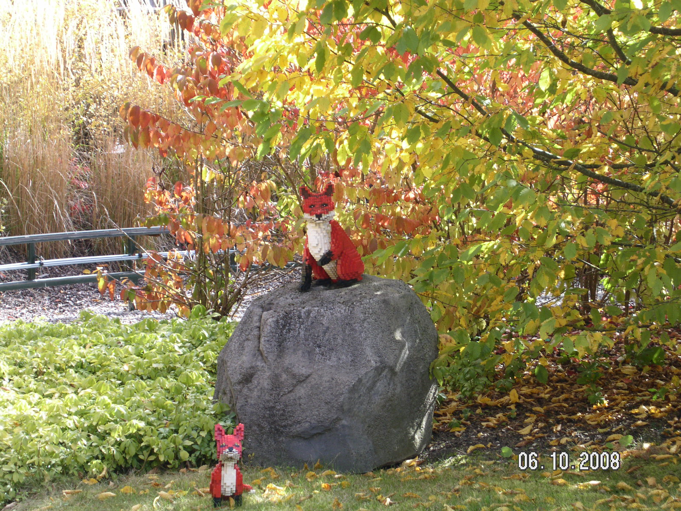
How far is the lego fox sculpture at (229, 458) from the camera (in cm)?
728.0
